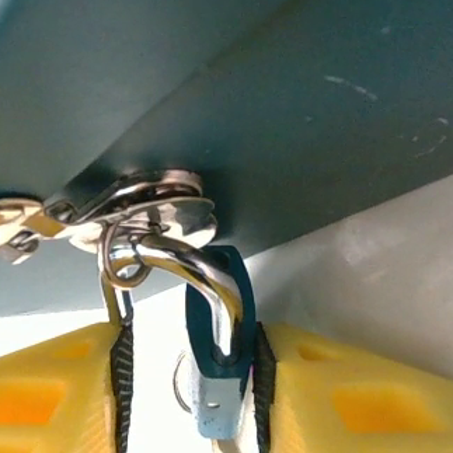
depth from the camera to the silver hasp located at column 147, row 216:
7.5cm
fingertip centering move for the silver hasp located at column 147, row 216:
left 0.7cm / up 3.1cm
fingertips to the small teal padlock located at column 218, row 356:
0.6cm
